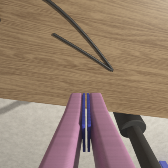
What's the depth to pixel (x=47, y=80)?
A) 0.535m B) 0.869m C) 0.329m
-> C)
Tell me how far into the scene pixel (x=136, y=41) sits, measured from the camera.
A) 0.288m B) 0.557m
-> A)
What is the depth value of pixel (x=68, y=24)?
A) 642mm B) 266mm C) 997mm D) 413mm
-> B)
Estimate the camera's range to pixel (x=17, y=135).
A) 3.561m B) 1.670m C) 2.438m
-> B)
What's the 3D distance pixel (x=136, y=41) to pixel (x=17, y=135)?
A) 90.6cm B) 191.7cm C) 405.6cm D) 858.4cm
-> B)
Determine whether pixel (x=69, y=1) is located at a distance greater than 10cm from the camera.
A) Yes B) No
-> A)
